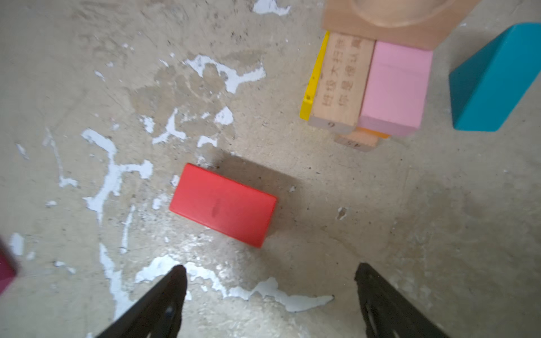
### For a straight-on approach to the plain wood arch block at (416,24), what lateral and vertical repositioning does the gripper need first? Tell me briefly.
Slide 6.8 cm to the right and 10.3 cm up.

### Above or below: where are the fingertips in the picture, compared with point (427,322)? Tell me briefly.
The fingertips appear above point (427,322) in the picture.

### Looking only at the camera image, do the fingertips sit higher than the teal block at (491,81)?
No.

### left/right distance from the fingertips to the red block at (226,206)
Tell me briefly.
Close to 2.5 cm to the left.

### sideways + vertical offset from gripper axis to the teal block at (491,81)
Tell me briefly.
Shift it 13.6 cm to the right and 7.9 cm up.

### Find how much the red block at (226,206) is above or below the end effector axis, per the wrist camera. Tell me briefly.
A correction of 1.7 cm up.

